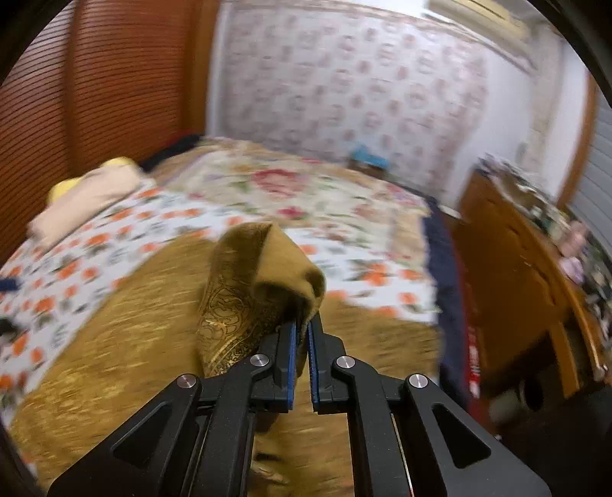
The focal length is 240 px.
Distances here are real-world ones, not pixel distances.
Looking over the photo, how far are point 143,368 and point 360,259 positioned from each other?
0.282 meters

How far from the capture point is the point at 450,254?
33.11 inches

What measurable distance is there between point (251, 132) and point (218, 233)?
2.001 metres

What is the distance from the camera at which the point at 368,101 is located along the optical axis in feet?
5.007

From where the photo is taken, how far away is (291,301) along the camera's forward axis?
0.108m

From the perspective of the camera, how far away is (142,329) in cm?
17.5

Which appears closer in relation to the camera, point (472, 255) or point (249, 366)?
point (249, 366)

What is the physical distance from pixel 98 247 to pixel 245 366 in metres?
0.327

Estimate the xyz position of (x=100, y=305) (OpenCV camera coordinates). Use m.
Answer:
(-0.212, 0.056, 0.180)

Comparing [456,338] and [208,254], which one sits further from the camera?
[456,338]

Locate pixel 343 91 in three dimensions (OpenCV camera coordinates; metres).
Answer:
(0.357, -1.289, 1.532)

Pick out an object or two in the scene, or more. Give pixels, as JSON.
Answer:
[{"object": "cloth", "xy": [260, 290]}]

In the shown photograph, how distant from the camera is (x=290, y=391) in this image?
0.066 metres

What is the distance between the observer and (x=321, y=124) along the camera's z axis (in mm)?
1755

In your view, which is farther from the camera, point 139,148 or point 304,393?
point 139,148

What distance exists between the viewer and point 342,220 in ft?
2.940

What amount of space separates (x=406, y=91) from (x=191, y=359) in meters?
2.027

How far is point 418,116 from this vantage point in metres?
1.456
